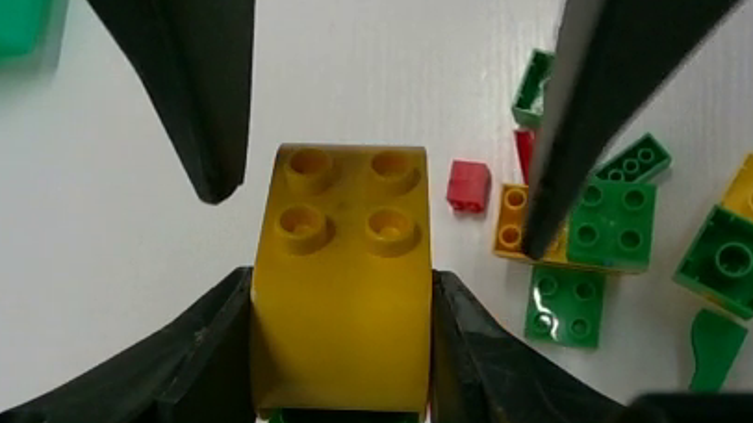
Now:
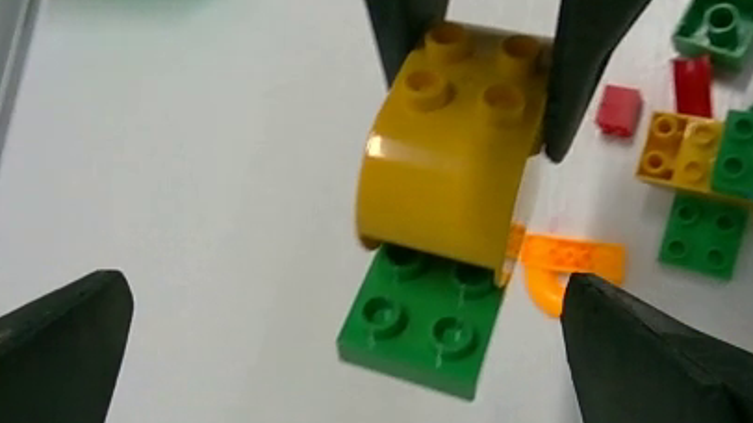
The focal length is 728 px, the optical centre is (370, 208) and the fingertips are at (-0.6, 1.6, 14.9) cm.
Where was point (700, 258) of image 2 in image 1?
[565, 330]
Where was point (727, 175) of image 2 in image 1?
[582, 243]
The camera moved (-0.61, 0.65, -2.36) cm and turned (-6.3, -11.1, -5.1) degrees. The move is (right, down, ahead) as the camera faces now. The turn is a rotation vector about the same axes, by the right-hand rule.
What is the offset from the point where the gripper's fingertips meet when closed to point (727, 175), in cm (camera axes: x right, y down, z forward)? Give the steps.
Match in image 1: (582, 243)
Lens distortion: small, but there's too little parallax to triangulate reliably
Estimated depth ~ 27.8 cm
Right of the camera ~ 13.8 cm
Down from the camera ~ -1.3 cm
From the fingertips = (right, down, depth) - fingertips = (13.8, -1.3, 27.8) - (-0.6, 1.6, 14.9) = (14.4, -2.9, 12.9) cm
Between the fingers? no
